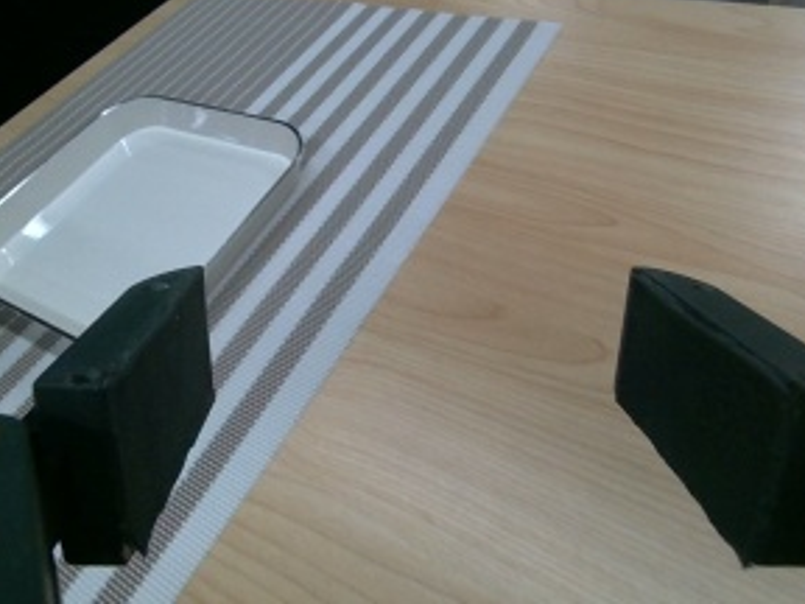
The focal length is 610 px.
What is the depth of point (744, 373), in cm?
6.9
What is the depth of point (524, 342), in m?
0.229
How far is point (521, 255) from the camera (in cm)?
25.6
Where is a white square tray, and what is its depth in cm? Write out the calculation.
Position in the image: (124, 208)
Opposite edges: (16, 307), (242, 116)
Span in the image = √((242 − 16)² + (307 − 116)²) = 296 px
Real span ≈ 15.3 cm
Distance = focal length × real span / span in the image = 610 × 15.3 / 296 = 31.5 cm
